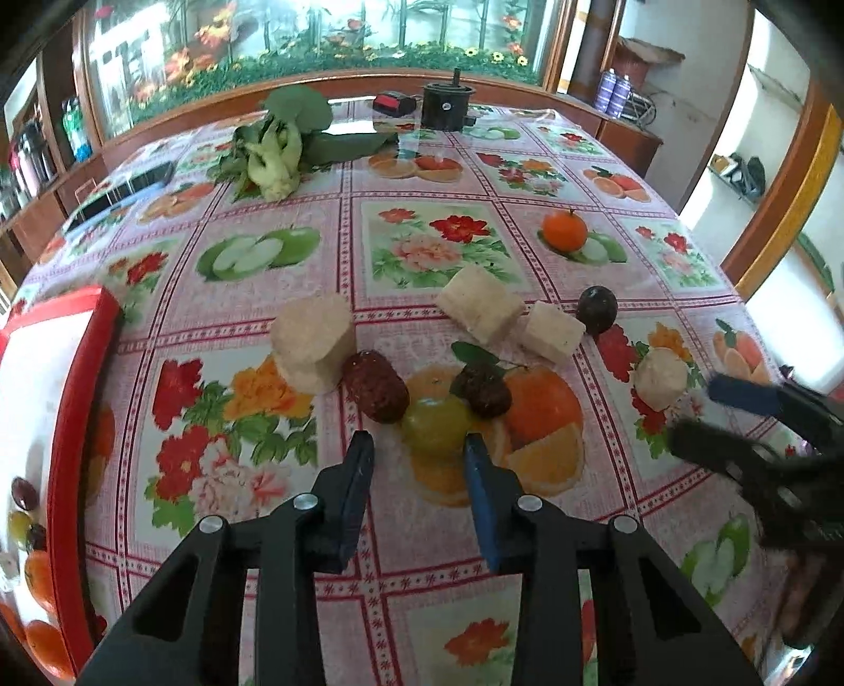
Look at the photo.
Which direction, right or left in the image, do you nudge the green grape seen at [437, 425] to move it farther from the dark round fruit seen at [596, 309]?
Answer:
Left
Scanning the image like a line of English text, which would you come to first, the green grape seen at [437, 425] or the orange tangerine seen at [565, 230]?
Answer:
The green grape
To focus on the orange tangerine seen at [565, 230] instead of the green grape seen at [437, 425], should a photographer set the lens nearer or farther?
Answer:
Farther
